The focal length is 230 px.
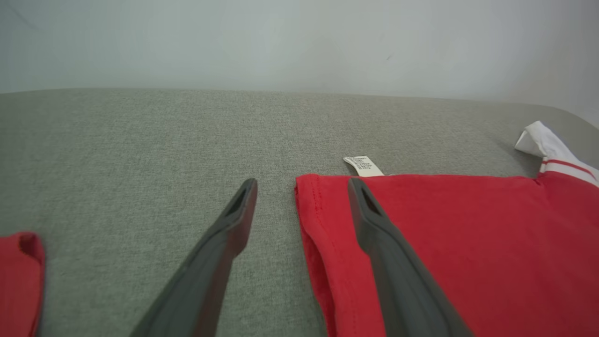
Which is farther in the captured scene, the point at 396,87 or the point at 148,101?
the point at 396,87

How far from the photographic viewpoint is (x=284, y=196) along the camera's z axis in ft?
0.537

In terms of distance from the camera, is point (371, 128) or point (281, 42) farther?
point (281, 42)

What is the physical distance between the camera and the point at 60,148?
0.166m

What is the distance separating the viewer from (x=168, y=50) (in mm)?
338

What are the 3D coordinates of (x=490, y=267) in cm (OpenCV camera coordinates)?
(12.9, 7.1, 14.6)

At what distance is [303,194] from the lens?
16.0 centimetres

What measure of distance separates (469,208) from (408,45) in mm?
349

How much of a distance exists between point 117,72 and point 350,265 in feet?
1.400

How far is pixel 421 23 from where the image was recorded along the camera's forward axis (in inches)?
15.17

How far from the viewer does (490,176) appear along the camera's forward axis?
0.207 meters

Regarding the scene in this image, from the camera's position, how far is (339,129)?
23.2cm

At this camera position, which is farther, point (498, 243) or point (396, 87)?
point (396, 87)

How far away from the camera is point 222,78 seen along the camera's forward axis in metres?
0.385

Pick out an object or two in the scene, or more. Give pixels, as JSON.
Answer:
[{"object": "red cloth", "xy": [19, 280]}]

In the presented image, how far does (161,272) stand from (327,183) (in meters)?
0.115

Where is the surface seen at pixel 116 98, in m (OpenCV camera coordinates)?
(-0.184, -0.064, 0.226)

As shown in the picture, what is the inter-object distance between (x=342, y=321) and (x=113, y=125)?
22.7 centimetres
